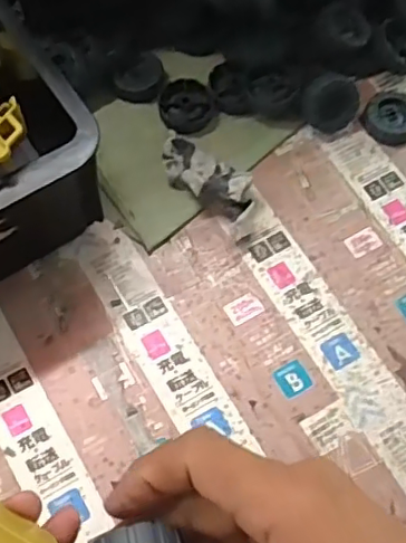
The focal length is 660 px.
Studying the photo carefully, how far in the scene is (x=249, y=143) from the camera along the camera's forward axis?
475mm

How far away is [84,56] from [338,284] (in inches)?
9.27

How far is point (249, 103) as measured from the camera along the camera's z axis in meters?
0.477

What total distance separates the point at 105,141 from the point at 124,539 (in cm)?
29.6

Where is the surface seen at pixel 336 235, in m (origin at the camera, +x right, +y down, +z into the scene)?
(0.090, -0.024, 0.449)

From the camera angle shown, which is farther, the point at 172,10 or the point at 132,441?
the point at 172,10

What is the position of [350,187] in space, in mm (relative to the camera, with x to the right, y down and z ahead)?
(103, -58, 465)

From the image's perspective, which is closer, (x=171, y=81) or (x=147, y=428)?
(x=147, y=428)

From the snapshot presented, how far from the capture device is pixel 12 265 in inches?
16.41

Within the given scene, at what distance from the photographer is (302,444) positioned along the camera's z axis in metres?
0.386

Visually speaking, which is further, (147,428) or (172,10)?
(172,10)

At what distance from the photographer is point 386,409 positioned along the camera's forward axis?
1.304 ft

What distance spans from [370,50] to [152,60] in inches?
6.23

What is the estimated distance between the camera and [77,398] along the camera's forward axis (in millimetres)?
394

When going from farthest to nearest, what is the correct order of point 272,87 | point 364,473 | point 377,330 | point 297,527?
point 272,87
point 377,330
point 364,473
point 297,527

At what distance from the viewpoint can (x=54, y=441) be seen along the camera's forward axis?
1.251ft

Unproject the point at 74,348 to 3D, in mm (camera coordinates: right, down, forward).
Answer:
(-81, 48, 409)

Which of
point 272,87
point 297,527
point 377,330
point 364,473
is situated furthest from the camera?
point 272,87

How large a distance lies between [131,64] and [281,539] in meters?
0.369

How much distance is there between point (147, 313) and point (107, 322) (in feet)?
0.086

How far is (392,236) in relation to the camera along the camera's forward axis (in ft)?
1.476

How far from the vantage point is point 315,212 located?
0.455 meters

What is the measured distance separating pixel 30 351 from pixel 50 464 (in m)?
0.072
